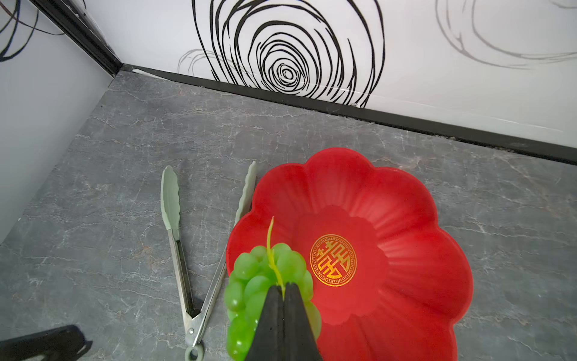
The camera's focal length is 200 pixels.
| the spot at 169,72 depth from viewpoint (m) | 0.457 |
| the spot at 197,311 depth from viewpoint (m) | 0.262 |
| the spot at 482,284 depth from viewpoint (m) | 0.238 |
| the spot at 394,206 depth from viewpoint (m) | 0.249 |
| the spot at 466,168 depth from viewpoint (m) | 0.284 |
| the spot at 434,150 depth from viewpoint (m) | 0.298 |
